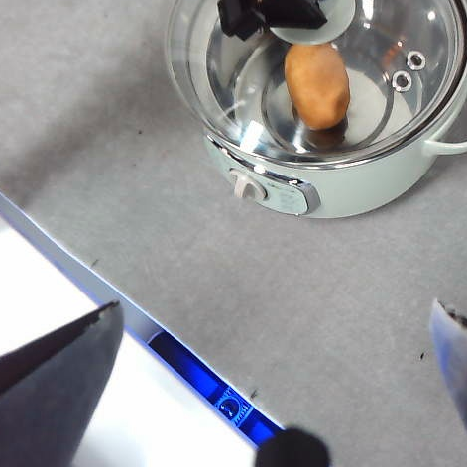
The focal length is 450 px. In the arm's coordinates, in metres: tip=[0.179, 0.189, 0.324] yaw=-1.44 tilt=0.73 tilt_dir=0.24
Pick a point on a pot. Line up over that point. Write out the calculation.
Pot: pixel (378, 180)
Where the gripper would land: (314, 368)
Offset right in the picture: about 0.058 m
Offset up in the picture: about 0.147 m
Picture right, in the arm's axes = (cos(yaw), sin(yaw)) = (cos(-1.44), sin(-1.44)) = (0.130, -0.991)
Picture up, in the arm's axes = (-sin(yaw), cos(yaw)) = (0.991, 0.130)
Move = offset right * picture right + offset up * picture up = 0.058 * (0.130, -0.991) + 0.147 * (0.991, 0.130) = (0.153, -0.038) m
Goal = tip + move = (0.179, 0.189) + (0.153, -0.038) = (0.332, 0.151) m
Distance to move = sqrt(0.153^2 + (-0.038)^2) = 0.158 m
Lined up before moving (within 0.02 m)? 0.158 >= 0.02, so no
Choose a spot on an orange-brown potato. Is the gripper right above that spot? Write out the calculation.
Orange-brown potato: pixel (317, 85)
Where the gripper would land: (314, 368)
Offset right in the picture: about 0.007 m
Offset up in the picture: about 0.233 m
Picture right, in the arm's axes = (cos(yaw), sin(yaw)) = (cos(-1.44), sin(-1.44)) = (0.130, -0.991)
Picture up, in the arm's axes = (-sin(yaw), cos(yaw)) = (0.991, 0.130)
Move = offset right * picture right + offset up * picture up = 0.007 * (0.130, -0.991) + 0.233 * (0.991, 0.130) = (0.232, 0.023) m
Goal = tip + move = (0.179, 0.189) + (0.232, 0.023) = (0.411, 0.212) m
Distance to move = sqrt(0.232^2 + 0.023^2) = 0.233 m
Lined up (within 0.02 m)? 0.233 >= 0.02, so no
